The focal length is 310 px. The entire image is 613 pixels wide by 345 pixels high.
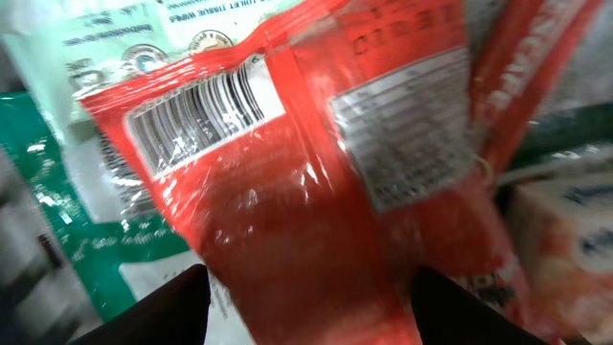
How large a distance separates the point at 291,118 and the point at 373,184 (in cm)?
2.9

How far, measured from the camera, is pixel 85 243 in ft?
0.410

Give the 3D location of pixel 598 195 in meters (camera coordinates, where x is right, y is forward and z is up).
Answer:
(0.109, 0.116, -0.008)

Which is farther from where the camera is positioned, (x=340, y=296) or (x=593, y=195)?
(x=593, y=195)

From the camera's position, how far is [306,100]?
0.265 ft

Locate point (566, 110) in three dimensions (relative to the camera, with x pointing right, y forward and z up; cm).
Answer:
(10.1, 12.1, 2.4)

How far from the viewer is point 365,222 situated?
0.090m

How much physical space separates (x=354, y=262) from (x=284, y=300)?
0.081 ft

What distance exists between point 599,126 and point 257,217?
0.459ft

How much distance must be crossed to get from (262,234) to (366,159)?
1.41 inches

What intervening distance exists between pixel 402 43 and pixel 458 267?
0.225 ft

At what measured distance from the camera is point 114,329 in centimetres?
5.8

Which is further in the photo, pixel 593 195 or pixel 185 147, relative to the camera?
pixel 593 195

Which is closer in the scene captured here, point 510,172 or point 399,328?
point 399,328

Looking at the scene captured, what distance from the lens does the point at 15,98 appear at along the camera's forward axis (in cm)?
10.7

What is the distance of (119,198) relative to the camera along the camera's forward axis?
0.116 metres

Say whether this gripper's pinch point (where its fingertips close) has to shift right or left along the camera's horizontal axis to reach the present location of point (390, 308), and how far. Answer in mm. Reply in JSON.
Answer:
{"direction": "right", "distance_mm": 26}

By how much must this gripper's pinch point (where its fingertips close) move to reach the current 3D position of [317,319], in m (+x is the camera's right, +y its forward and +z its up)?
(0.004, 0.002, -0.012)

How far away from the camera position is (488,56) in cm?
11.3

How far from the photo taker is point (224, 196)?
0.088 metres

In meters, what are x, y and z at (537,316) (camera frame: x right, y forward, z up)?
(0.091, 0.122, -0.057)

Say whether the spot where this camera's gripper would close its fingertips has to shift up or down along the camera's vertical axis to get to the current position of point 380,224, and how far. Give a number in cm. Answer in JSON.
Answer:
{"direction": "up", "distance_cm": 1.9}

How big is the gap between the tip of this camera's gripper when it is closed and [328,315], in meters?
0.013

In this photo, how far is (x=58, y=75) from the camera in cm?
9.3
